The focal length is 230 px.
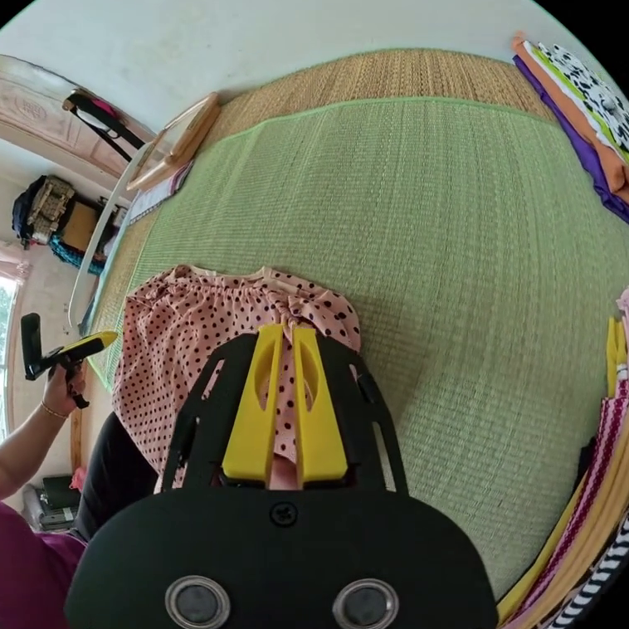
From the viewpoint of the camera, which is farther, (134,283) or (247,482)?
(134,283)

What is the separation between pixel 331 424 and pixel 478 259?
235mm

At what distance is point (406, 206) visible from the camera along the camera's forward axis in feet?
0.840

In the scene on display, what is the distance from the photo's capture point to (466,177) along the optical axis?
230mm

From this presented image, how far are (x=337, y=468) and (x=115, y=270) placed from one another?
92.7 cm

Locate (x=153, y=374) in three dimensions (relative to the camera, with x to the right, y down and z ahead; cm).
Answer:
(-30.9, 11.2, 36.8)

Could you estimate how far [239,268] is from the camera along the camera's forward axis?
0.344 m

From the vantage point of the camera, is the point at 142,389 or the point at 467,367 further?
the point at 142,389

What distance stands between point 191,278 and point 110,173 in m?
1.880

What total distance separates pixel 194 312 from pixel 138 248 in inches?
18.04

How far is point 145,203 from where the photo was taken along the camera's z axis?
60.9cm

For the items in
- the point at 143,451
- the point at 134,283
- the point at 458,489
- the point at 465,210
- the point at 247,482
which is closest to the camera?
the point at 247,482

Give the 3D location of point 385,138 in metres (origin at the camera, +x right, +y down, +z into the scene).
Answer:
(0.113, -0.263, 0.290)

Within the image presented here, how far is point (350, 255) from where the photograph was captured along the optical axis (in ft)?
0.887

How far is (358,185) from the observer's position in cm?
29.1

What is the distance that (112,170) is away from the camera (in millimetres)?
1136

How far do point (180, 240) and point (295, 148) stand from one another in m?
0.311

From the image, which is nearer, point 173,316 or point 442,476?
point 442,476

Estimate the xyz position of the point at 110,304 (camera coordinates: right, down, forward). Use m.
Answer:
(-0.661, -0.050, 0.577)

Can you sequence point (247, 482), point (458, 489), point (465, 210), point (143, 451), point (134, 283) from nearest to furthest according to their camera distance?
point (247, 482) → point (458, 489) → point (465, 210) → point (143, 451) → point (134, 283)

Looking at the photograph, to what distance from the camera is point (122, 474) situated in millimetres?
333

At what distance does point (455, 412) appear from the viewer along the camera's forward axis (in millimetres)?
183

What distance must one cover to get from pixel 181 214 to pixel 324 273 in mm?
443
